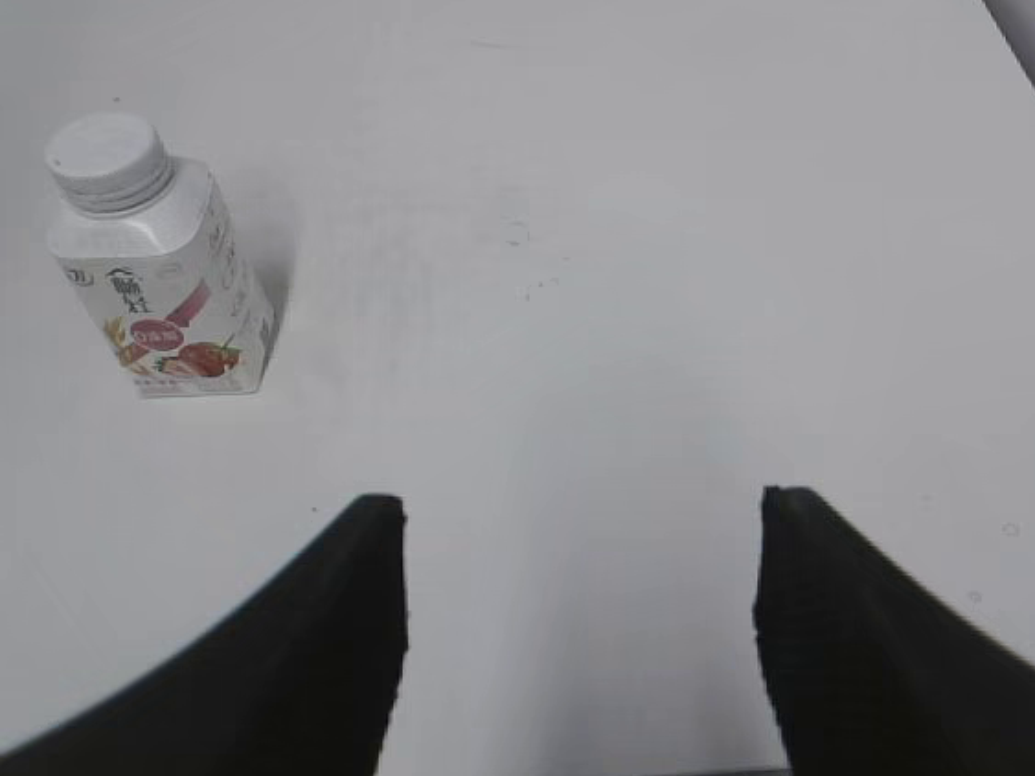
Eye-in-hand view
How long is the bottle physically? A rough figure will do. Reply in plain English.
The object referred to as the bottle is roughly 5 inches long.
